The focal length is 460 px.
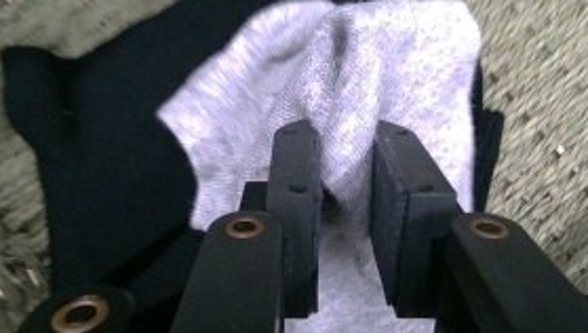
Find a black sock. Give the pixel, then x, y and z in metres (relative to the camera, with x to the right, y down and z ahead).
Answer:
(104, 150), at (-0.067, -0.006, 0.164)

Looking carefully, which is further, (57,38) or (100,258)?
(57,38)

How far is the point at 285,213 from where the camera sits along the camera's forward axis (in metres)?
0.083

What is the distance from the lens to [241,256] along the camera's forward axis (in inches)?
2.73

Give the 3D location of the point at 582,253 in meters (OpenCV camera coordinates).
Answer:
(0.114, 0.035, 0.176)

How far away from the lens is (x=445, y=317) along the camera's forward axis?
0.260 feet

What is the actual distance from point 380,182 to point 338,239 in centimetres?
3.7

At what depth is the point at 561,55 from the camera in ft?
0.586

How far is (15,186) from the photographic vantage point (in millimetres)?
181

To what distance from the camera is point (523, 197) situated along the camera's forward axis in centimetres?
17.7

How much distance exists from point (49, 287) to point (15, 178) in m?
0.046

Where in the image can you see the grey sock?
(390, 55)

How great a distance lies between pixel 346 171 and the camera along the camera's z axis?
0.345ft

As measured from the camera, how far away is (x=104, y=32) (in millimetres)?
183

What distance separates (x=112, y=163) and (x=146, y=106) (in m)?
0.023

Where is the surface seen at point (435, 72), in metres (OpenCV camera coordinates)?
(0.040, -0.027, 0.128)

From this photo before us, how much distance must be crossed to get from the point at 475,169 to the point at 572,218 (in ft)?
0.157

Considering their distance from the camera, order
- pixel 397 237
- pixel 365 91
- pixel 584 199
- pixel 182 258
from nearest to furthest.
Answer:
pixel 397 237 → pixel 365 91 → pixel 182 258 → pixel 584 199

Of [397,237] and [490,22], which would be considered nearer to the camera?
[397,237]
